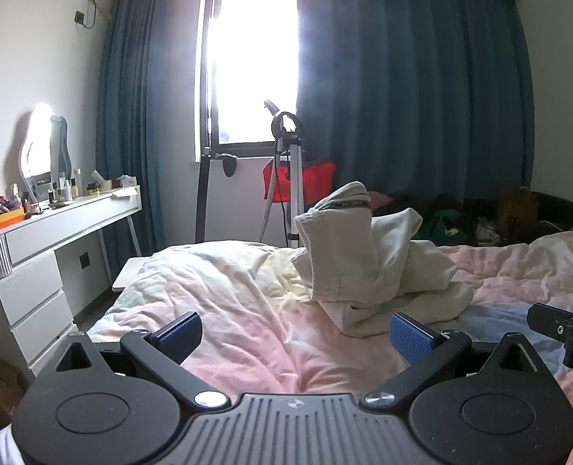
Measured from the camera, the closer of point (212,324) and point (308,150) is point (212,324).
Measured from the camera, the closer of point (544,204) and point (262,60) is point (544,204).
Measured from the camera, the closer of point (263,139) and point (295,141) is point (295,141).
